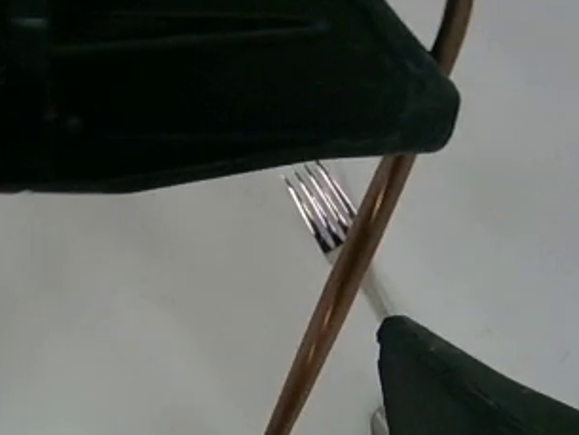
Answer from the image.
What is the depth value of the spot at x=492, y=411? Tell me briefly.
The depth is 9.6 centimetres.

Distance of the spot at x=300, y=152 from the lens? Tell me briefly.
Approximately 13.7 centimetres.

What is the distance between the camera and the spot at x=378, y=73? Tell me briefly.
Its depth is about 13.5 centimetres.

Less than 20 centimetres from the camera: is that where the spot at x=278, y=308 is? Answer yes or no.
No

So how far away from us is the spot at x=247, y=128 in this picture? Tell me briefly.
13.1 centimetres.

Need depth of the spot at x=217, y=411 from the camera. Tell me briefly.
39.3 centimetres, roughly.

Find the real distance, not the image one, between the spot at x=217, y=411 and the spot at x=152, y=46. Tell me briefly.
I'd say 30.5 centimetres.

